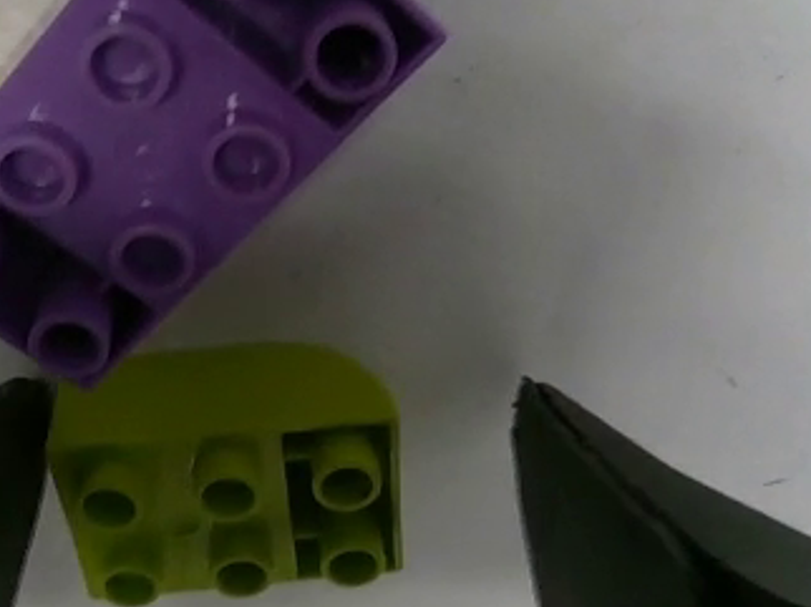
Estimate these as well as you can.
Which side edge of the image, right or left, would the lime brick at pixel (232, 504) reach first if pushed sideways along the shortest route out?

left

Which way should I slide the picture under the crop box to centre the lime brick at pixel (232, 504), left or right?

right

